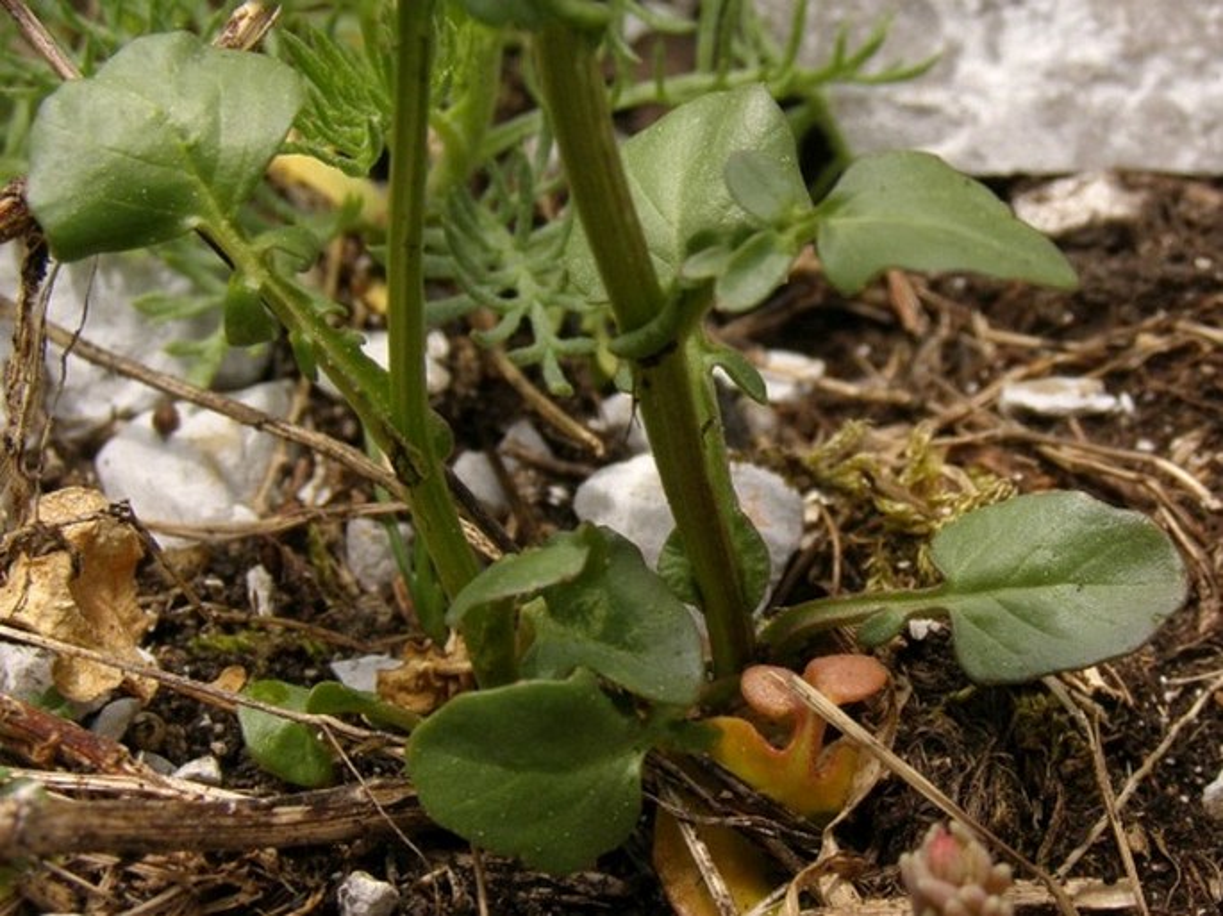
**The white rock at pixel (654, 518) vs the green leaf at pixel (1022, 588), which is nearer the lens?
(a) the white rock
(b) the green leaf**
(b) the green leaf

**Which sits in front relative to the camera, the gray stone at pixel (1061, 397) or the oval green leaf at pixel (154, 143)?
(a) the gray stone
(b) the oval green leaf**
(b) the oval green leaf

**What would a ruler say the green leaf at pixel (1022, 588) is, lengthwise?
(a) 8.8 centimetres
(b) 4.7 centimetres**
(b) 4.7 centimetres

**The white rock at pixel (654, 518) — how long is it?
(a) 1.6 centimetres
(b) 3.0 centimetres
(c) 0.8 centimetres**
(b) 3.0 centimetres

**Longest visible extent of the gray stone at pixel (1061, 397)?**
1.9 centimetres

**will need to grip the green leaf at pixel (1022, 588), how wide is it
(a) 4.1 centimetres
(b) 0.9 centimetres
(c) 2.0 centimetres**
(c) 2.0 centimetres

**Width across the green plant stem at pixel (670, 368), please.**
0.7 centimetres

